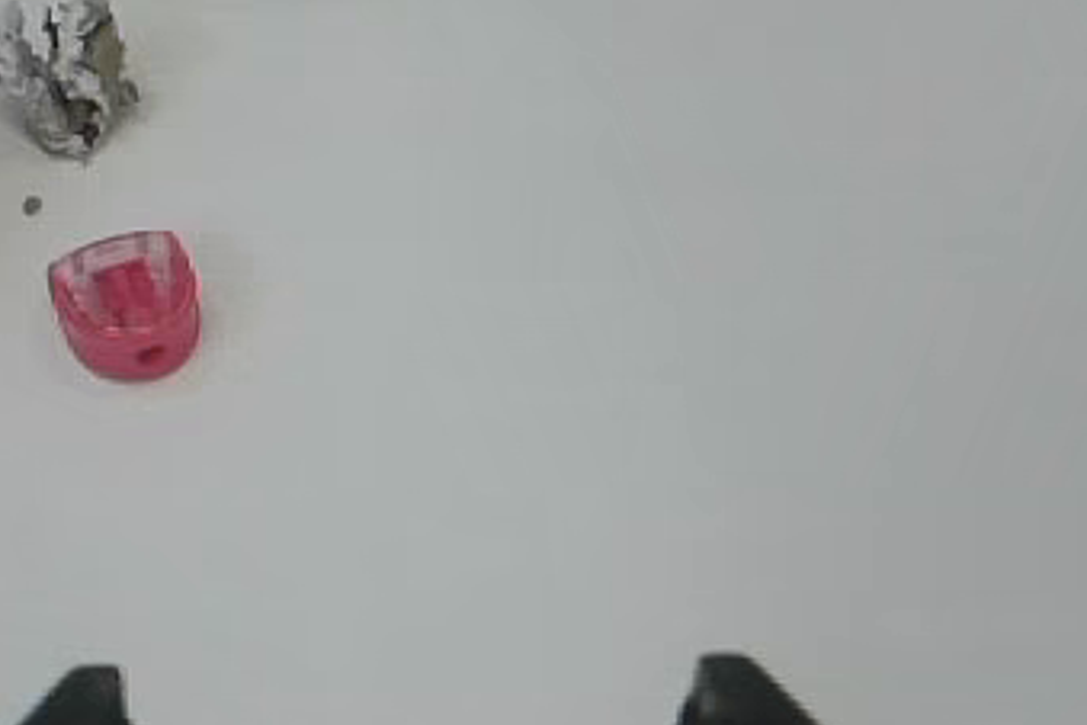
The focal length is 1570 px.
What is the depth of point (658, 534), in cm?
38.8
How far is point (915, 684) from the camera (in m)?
0.37
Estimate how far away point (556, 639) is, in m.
0.37
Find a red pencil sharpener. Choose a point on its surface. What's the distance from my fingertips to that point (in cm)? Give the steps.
Where the fingertips would meet: pixel (399, 705), depth ≈ 12.1 cm
Red pencil sharpener: pixel (126, 293), depth ≈ 40.7 cm
Ahead = object depth − fingertip depth = 40.7 − 12.1 = 28.6 cm
Right of the fingertips ≈ -7.3 cm
Down from the fingertips ≈ -4.6 cm
Distance = √(ahead² + right² + down²) = √(28.6² + (-7.3)² + (-4.6)²) = 29.9 cm
